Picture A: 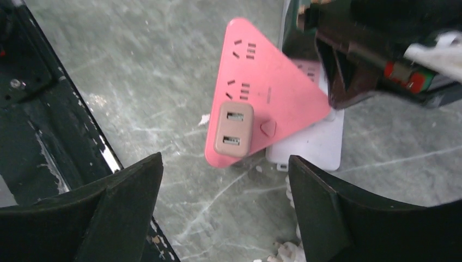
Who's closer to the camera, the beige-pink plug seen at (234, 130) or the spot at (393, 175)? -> The beige-pink plug seen at (234, 130)
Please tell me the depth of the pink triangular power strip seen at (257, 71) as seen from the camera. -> 23.4 cm
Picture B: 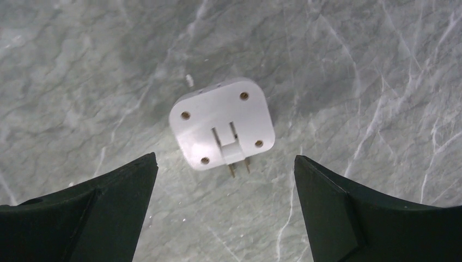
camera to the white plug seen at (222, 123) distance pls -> 15.8 cm
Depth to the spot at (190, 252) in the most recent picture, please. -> 22.8 cm
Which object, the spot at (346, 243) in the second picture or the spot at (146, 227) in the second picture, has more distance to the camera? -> The spot at (146, 227) in the second picture
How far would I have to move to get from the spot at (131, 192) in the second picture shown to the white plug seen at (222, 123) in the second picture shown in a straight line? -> 7.0 cm
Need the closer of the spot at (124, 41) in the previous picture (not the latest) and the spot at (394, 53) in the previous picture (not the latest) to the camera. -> The spot at (394, 53) in the previous picture (not the latest)
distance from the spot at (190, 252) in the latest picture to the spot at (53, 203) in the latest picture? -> 18.2 cm
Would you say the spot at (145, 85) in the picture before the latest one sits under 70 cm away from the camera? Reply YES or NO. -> YES
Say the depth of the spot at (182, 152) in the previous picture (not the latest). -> 28.4 cm
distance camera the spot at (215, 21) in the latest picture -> 14.7 cm
